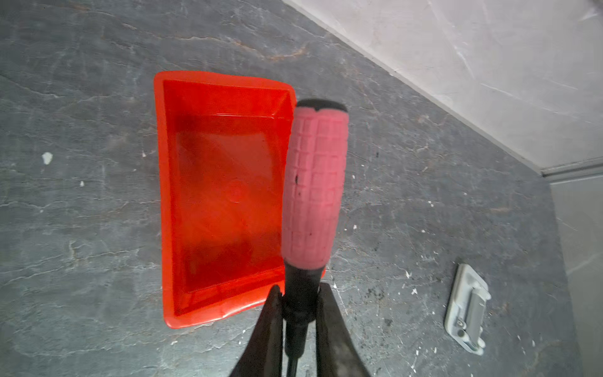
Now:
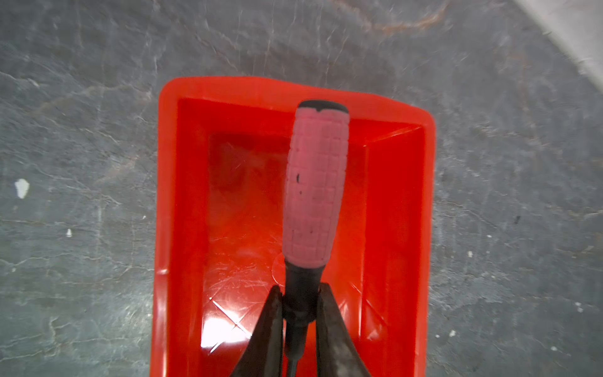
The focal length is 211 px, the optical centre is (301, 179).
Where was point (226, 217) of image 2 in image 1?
[191, 164]
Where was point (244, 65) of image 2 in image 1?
hidden
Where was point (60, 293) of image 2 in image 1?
[77, 223]
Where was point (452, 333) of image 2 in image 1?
[355, 226]
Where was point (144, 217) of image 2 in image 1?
[135, 169]
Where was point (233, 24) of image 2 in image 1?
[181, 60]
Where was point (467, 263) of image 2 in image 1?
[353, 182]
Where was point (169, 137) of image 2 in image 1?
[160, 96]
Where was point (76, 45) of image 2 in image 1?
[82, 74]
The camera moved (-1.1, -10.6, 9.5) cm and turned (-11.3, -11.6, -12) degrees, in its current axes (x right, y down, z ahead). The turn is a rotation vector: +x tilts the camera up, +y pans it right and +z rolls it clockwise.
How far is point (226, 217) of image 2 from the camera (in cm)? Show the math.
In image 1: (191, 164)
Lens distortion: small
With the camera's turn undone = (191, 164) rotated by (11.3, 11.6, 12) degrees = (247, 106)
Parallax in y = 106 - 217 = -111 px
Pixels from centre = 106 - 179 = -73 px
Depth = (focal length * move down - pixels from centre * move ahead) / parallax = (211 * (-10.6) - (-73) * 9.5) / (-111) = (-2236.6 - (-693.5)) / (-111) = -1543.1 / (-111) = 13.9 cm
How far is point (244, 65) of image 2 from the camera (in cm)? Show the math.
In image 1: hidden, so can't triangulate
Depth: about 15.0 cm
